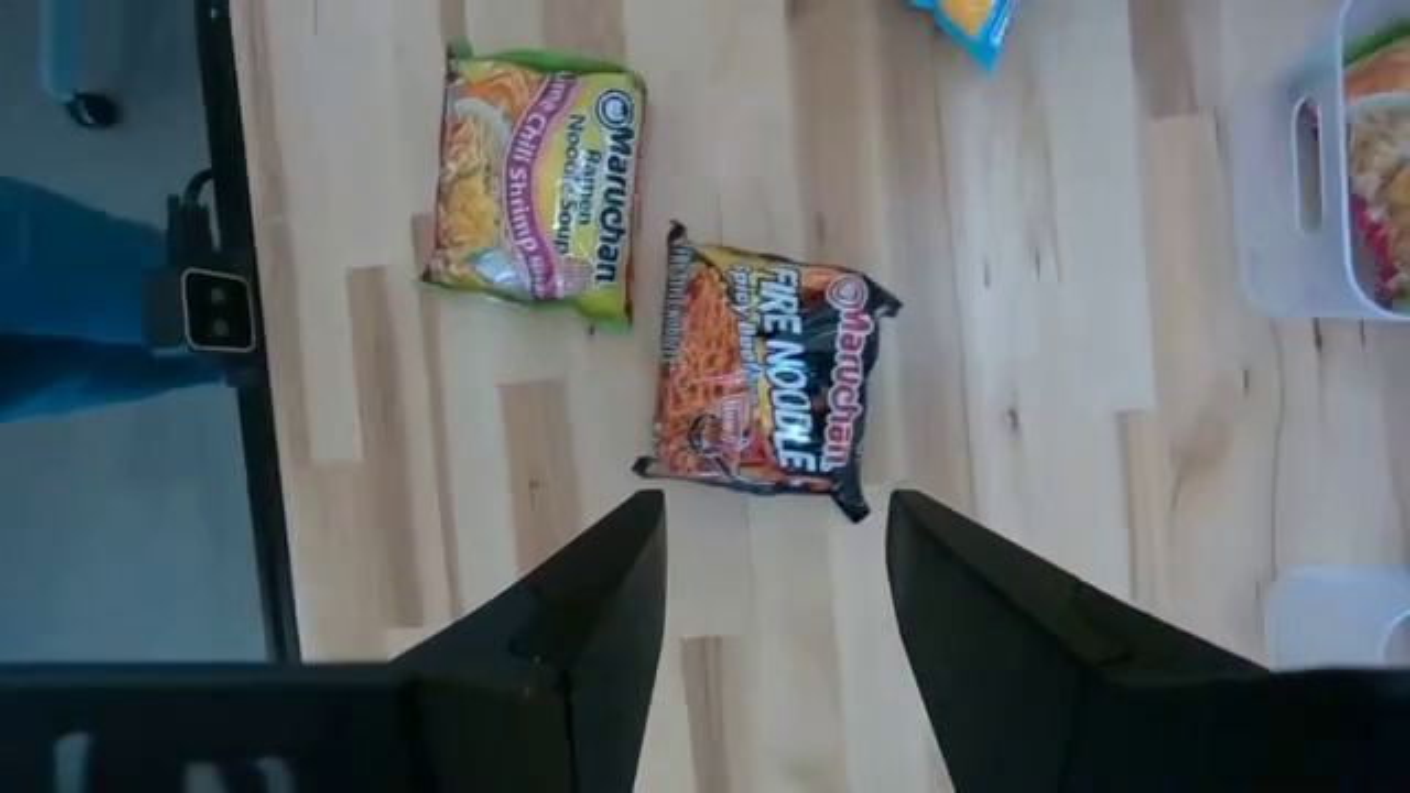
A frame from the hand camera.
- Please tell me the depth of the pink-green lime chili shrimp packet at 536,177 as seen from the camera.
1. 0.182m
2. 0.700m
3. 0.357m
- 3
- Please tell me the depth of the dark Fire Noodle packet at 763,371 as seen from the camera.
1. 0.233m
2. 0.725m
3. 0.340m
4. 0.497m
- 3
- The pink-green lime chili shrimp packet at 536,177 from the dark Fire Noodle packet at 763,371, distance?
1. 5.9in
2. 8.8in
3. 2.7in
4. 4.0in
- 1
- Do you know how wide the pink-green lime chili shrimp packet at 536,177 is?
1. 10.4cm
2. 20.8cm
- 1
